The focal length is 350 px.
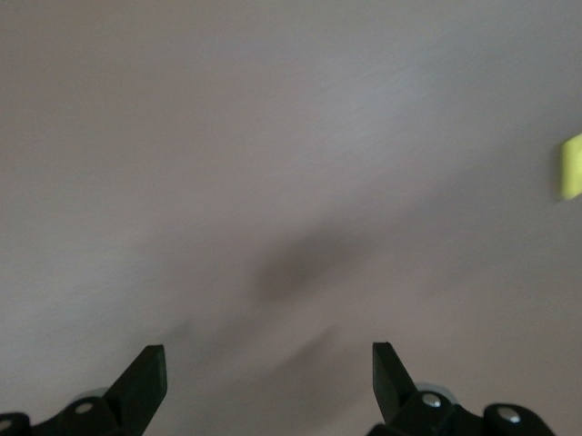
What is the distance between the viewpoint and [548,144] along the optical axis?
0.676 feet

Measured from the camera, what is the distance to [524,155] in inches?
8.12

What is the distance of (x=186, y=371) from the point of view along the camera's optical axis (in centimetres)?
19.6

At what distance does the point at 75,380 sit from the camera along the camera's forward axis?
0.19 metres

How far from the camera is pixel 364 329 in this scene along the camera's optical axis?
0.20 metres

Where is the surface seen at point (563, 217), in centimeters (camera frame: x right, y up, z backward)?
(16.4, 0.1, -21.2)

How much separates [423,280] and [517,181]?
82 millimetres

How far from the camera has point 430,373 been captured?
8.08 inches

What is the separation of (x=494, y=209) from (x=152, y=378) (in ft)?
0.66

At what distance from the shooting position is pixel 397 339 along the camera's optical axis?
20.6 centimetres

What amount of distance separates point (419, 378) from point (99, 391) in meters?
0.18

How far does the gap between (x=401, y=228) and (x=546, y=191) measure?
94 mm

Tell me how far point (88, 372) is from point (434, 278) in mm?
202

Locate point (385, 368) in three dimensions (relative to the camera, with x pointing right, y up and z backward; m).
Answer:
(0.033, -0.054, -0.126)

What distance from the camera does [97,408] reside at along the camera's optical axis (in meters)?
0.10

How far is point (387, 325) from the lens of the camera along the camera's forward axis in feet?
0.67

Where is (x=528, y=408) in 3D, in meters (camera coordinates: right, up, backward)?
(0.146, -0.118, -0.217)
